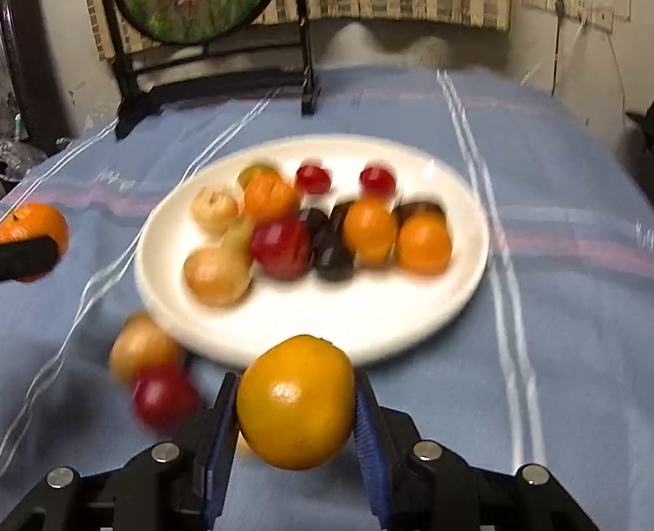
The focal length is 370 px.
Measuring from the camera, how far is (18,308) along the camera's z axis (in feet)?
0.819

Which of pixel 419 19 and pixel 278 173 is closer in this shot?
pixel 278 173

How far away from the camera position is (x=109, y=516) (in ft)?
0.178

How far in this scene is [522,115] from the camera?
0.449m

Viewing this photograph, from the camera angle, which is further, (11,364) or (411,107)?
(411,107)

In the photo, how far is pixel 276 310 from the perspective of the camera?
0.759 ft

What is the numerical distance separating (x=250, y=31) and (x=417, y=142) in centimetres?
94.2

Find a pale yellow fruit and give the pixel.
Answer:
[142,348]

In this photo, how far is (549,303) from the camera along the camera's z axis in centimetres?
21.7

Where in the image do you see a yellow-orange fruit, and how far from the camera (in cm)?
[295,403], 9.5 cm

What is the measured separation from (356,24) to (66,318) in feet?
3.730

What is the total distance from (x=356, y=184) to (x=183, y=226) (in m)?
0.157

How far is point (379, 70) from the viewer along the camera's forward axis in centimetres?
64.4

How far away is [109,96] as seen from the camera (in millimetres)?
1259

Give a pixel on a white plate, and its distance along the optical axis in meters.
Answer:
(458,282), 0.212 meters

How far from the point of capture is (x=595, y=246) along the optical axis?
0.247 metres

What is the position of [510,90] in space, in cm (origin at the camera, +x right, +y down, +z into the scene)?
(32.4, -30.8, 53.4)

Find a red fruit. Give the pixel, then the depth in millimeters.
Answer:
(164,395), 160 millimeters

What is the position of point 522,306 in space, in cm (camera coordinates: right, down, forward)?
(13.1, 2.5, 21.9)

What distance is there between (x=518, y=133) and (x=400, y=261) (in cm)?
30.9

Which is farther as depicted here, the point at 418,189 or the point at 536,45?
the point at 536,45
